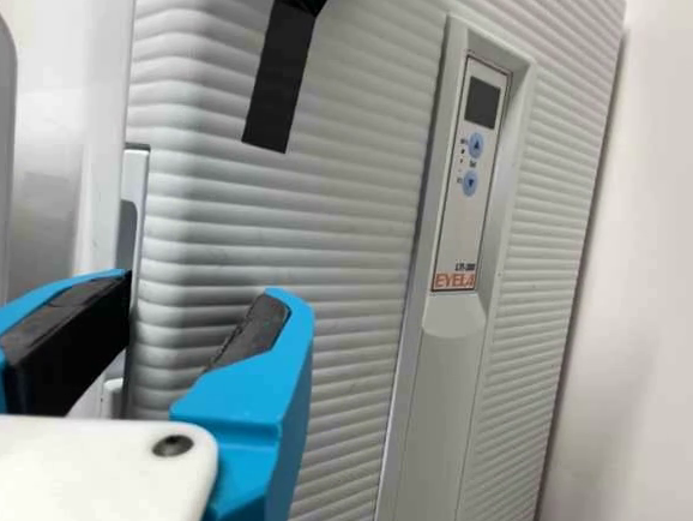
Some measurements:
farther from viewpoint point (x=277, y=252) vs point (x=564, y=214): point (x=564, y=214)
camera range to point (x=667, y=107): 356 mm
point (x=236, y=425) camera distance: 79 mm
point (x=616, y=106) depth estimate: 379 mm
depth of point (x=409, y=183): 244 mm
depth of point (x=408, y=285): 255 mm
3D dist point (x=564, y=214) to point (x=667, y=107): 98 mm
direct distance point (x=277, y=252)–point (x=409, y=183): 75 mm
